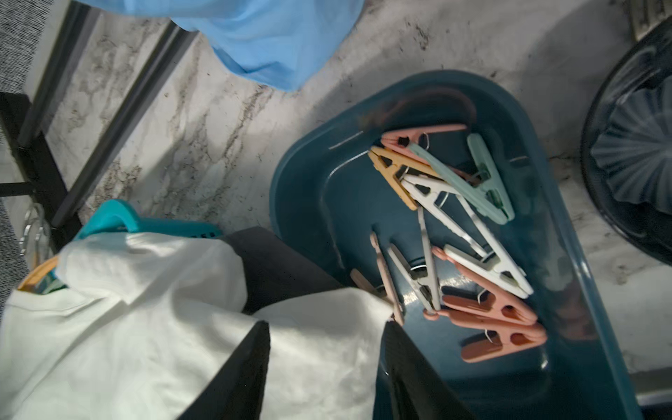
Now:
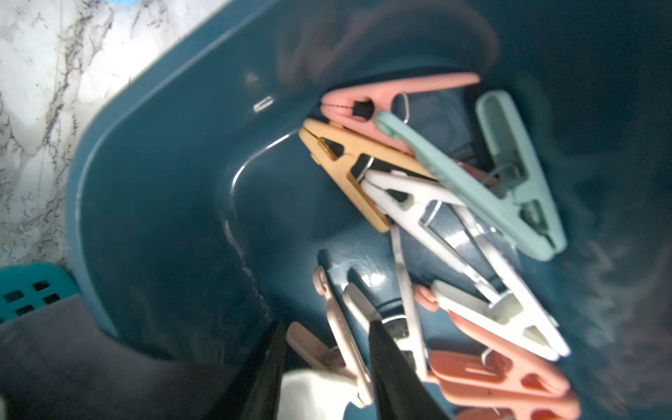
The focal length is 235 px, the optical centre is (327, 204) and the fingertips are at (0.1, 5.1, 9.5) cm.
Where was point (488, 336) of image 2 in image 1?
[477, 278]
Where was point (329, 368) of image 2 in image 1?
[375, 297]
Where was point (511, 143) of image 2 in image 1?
[481, 159]
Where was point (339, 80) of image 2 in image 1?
[392, 125]
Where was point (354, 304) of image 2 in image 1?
[393, 254]
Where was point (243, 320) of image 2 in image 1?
[326, 262]
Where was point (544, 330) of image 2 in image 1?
[514, 275]
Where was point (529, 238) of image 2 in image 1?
[491, 210]
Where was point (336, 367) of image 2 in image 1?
[381, 296]
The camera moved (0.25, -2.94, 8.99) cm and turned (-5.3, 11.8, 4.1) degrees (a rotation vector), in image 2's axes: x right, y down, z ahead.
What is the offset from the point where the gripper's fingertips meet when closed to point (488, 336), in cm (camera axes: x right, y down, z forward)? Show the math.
Same point in image 1: (477, 278)
Lens distortion: small
Corrected for the turn = (477, 278) rotated by (5.3, -11.8, -4.1) degrees = (417, 241)
Shift in y = 241 - 336 = -95 px
Pixels from centre = 241 - 204 = 37 px
Depth = (focal length * move down - pixels from centre * move ahead) / shift = (235 * (-2.94) - 37 * 8.99) / (-95) = (-690.9 - 332.63) / (-95) = -1023.53 / (-95) = 10.8 cm
Right of the camera ≈ 7.4 cm
Down from the camera ≈ 5.8 cm
From the fingertips = (right, down, depth) - fingertips = (7.4, 5.8, 10.8) - (0.1, 5.1, 9.5) = (7.3, 0.7, 1.3) cm
Is that point where the fingertips would close? no
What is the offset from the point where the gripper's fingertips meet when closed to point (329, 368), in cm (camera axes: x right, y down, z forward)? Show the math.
Same point in image 1: (375, 297)
Lens distortion: small
Corrected for the turn = (375, 297) rotated by (5.3, -11.8, -4.1) degrees = (331, 269)
Shift in y = 269 - 368 = -99 px
Pixels from centre = 269 - 204 = 65 px
Depth = (focal length * move down - pixels from centre * move ahead) / shift = (235 * (-2.94) - 65 * 8.99) / (-99) = (-690.9 - 584.35) / (-99) = -1275.25 / (-99) = 12.9 cm
Right of the camera ≈ 0.1 cm
Down from the camera ≈ 8.4 cm
From the fingertips = (right, down, depth) - fingertips = (0.1, 8.4, 12.9) - (0.1, 5.1, 9.5) = (0.0, 3.3, 3.4) cm
Is that point where the fingertips would close? no
